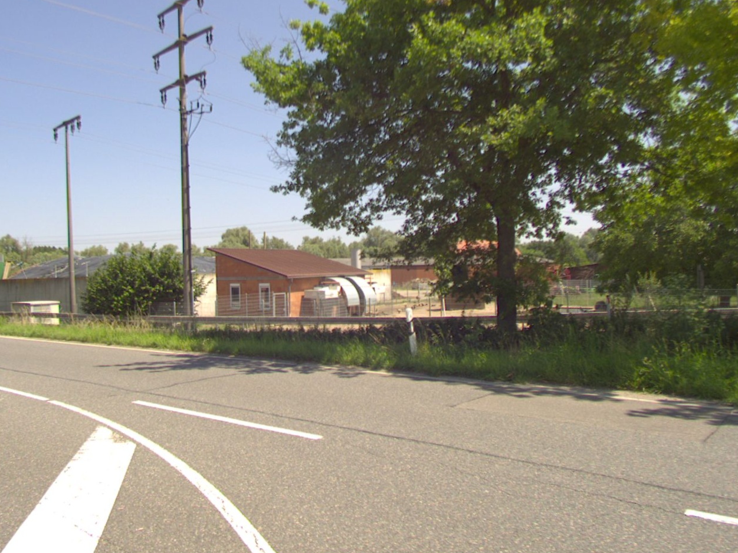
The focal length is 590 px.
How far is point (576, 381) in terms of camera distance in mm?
8910

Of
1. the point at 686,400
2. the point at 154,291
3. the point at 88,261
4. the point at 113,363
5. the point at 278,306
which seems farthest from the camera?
the point at 88,261

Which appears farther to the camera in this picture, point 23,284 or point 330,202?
point 23,284

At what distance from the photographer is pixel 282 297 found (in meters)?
38.7

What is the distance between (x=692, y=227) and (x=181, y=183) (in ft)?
91.3

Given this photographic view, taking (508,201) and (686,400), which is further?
(508,201)

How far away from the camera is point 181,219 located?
2857cm

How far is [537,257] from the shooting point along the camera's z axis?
15500mm

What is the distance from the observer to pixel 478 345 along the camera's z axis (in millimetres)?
11648

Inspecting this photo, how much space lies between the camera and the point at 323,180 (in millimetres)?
16146

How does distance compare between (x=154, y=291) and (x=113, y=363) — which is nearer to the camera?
(x=113, y=363)

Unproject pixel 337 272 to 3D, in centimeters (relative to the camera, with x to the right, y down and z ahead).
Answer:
(-241, -30, 4414)

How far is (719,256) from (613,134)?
25967 millimetres

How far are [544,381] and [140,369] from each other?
265 inches

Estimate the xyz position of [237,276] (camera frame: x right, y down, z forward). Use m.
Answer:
(-9.28, 0.00, 40.71)

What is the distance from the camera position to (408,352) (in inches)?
428

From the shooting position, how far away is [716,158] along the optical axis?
1699 cm

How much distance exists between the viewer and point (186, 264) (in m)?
28.5

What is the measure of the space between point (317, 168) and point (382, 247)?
3191mm

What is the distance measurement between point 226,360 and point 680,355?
7.75 m

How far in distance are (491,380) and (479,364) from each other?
0.73 metres

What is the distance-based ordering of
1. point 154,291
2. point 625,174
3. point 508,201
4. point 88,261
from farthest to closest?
point 88,261 > point 154,291 > point 625,174 > point 508,201

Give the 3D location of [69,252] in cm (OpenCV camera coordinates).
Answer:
(-1842, -147, 3411)
